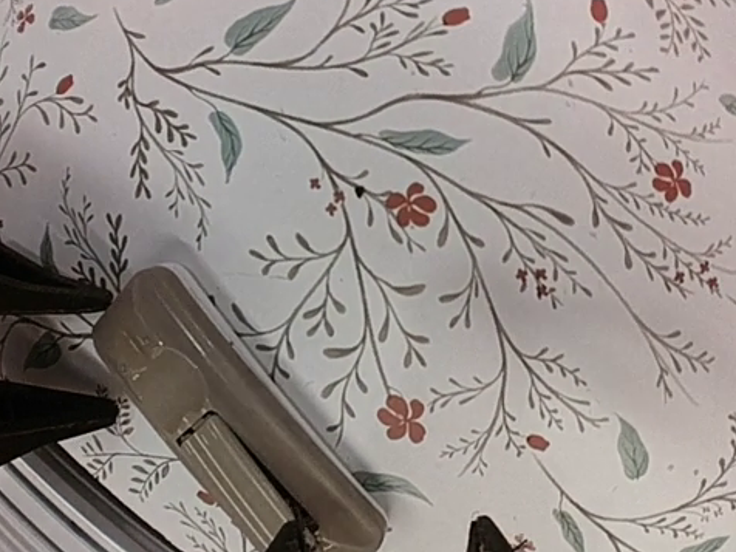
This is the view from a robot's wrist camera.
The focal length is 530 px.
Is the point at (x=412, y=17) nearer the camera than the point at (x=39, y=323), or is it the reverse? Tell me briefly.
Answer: Going with the point at (x=412, y=17).
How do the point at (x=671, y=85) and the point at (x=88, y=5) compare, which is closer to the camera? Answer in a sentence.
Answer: That would be the point at (x=671, y=85).
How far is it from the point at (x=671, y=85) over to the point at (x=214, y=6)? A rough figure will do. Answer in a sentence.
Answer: It comes to 169 millimeters.
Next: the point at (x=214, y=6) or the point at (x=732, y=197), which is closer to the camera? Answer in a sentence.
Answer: That would be the point at (x=732, y=197).
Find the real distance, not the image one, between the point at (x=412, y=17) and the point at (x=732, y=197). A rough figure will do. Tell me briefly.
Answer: ~125 millimeters
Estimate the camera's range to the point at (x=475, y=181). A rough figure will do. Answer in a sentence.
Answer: It's about 167 millimeters away.
